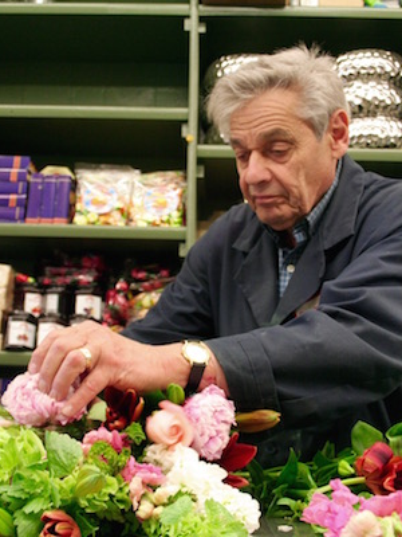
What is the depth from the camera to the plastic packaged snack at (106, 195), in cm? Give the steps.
Edge pixels: (74, 173), (139, 173)
Actual size parallel to the image plane ≈ 22.3 cm
Size in the image = 139 - 74 = 65 px
Focal length ≈ 640 px
Depth = focal length * actual size / size in the image = 640 * 22.3 / 65 = 219.6 cm
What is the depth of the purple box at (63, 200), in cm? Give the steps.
Edge pixels: (65, 176), (62, 223)
Actual size parallel to the image plane ≈ 16.2 cm
Size in the image = sqrt((65 - 62)^2 + (223 - 176)^2) = 47 px
Depth = focal length * actual size / size in the image = 640 * 16.2 / 47 = 220.6 cm
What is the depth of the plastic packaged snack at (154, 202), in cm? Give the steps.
Edge pixels: (131, 199), (185, 199)
Actual size parallel to the image plane ≈ 18.4 cm
Size in the image = 185 - 131 = 54 px
Depth = focal length * actual size / size in the image = 640 * 18.4 / 54 = 218.1 cm
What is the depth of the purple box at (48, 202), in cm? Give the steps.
Edge pixels: (49, 176), (45, 222)
Actual size parallel to the image plane ≈ 15.8 cm
Size in the image = sqrt((49 - 45)^2 + (222 - 176)^2) = 46 px
Depth = focal length * actual size / size in the image = 640 * 15.8 / 46 = 219.8 cm
